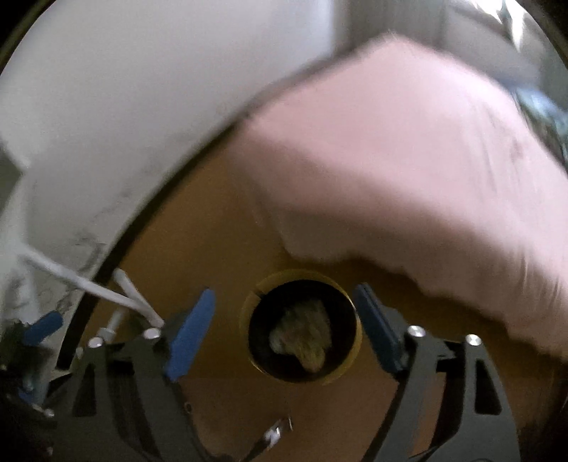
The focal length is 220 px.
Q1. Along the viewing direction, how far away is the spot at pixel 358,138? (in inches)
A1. 13.0 in

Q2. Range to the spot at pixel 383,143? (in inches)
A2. 12.5 in

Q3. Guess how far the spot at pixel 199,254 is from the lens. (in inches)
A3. 28.6 in

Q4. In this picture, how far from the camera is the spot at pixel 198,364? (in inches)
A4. 21.5 in

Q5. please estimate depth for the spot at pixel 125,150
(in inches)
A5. 23.8 in

